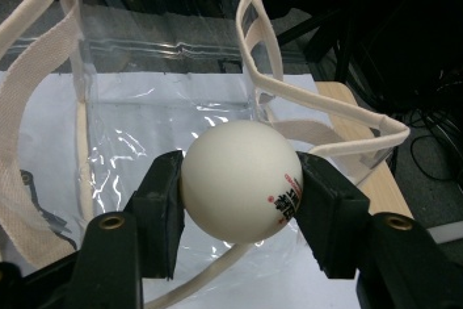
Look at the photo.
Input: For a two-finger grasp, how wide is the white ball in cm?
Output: Approximately 3.6 cm.
